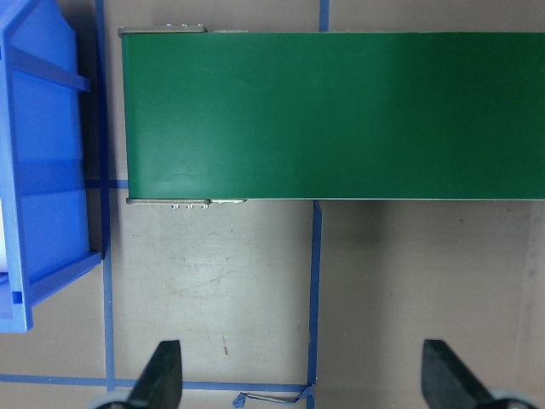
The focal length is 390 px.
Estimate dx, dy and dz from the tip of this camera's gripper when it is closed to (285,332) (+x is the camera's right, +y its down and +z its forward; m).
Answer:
(0.000, 0.090, 0.300)

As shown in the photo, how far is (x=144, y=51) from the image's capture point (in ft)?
1.18

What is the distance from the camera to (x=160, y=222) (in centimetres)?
44.8

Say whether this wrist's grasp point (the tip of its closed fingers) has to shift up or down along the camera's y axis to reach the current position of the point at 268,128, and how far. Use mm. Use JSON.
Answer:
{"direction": "up", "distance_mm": 129}

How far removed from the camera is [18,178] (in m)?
0.31

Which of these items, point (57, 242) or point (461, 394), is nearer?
point (461, 394)

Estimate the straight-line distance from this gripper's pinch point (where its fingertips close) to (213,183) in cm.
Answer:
23.6

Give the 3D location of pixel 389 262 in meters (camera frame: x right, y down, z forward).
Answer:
(0.130, 0.063, 0.448)

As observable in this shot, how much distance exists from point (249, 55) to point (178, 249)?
225 millimetres

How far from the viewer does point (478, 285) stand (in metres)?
0.45

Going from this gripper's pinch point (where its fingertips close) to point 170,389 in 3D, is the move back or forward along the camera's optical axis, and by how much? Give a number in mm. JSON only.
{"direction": "back", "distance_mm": 29}

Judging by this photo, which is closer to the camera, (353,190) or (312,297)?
(353,190)

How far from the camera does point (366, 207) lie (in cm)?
44.1

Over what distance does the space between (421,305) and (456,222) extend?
0.335ft

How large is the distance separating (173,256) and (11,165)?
19.3 cm

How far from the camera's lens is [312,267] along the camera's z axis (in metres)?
0.45

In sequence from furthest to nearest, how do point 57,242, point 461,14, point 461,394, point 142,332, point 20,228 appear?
point 142,332 > point 461,14 > point 57,242 > point 20,228 > point 461,394

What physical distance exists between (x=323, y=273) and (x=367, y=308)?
0.216 ft

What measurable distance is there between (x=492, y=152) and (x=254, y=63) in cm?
23.3

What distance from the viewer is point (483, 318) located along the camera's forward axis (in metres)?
0.45

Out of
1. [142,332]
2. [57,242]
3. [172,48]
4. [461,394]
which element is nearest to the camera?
[461,394]

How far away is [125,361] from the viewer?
0.47m

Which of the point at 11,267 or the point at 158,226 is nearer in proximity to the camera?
the point at 11,267

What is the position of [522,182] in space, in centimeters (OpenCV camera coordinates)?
(22.9, -2.2, 36.4)

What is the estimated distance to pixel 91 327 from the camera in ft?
1.52

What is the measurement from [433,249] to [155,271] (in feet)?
1.04

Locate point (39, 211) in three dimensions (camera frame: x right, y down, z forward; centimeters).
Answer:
(-21.0, 0.5, 35.3)
